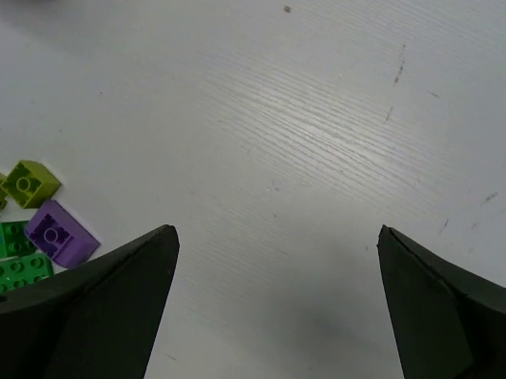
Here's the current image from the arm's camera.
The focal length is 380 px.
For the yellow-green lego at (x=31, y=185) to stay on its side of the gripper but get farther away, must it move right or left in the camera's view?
left

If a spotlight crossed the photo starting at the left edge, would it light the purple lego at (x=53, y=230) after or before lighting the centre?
before

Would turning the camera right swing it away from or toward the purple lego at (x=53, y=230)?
away from

